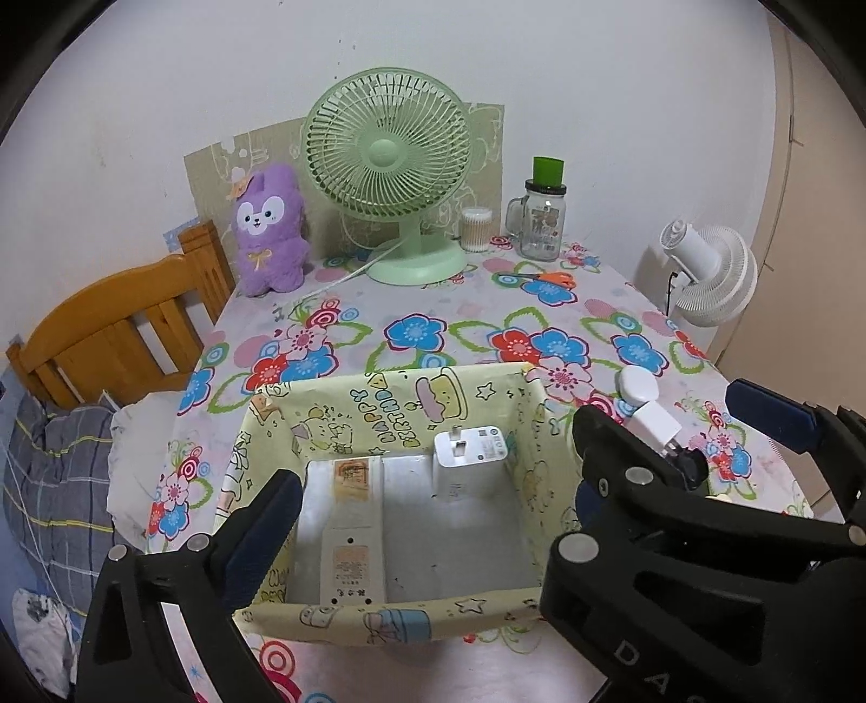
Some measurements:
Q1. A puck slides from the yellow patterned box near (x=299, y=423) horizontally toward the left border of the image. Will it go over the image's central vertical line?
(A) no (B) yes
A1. (A) no

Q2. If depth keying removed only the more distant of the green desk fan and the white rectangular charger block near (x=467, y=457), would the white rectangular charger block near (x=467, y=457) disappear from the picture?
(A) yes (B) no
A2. (B) no

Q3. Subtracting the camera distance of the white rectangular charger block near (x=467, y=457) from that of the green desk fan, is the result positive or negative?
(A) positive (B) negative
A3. (A) positive

